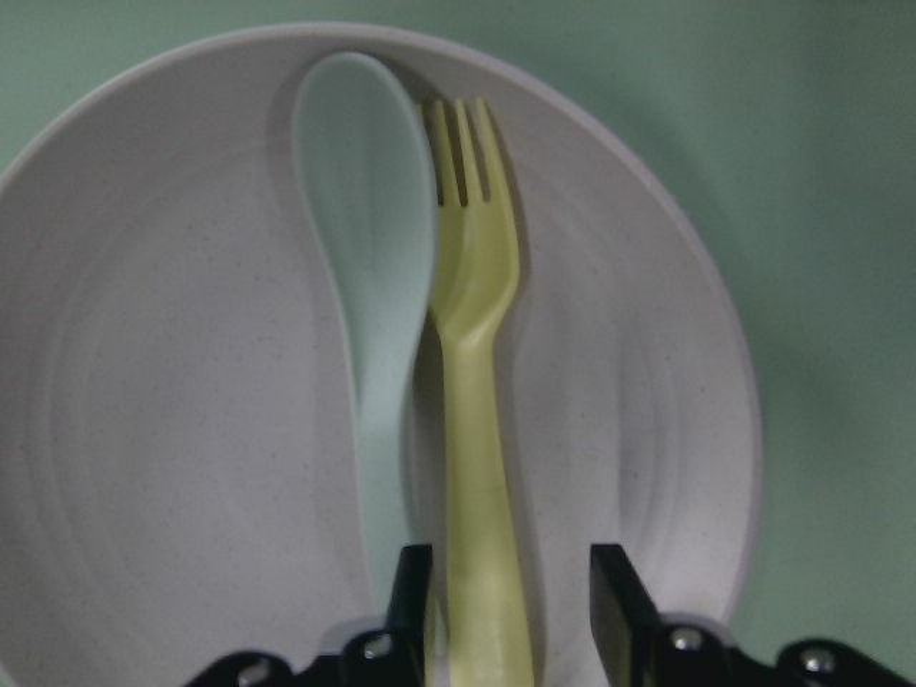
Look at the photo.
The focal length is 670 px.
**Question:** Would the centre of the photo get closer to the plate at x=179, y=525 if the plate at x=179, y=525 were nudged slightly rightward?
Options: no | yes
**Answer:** yes

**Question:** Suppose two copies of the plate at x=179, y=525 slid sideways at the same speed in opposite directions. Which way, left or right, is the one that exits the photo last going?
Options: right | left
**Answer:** right

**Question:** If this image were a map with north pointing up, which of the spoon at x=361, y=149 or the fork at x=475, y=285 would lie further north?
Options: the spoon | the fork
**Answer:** the spoon

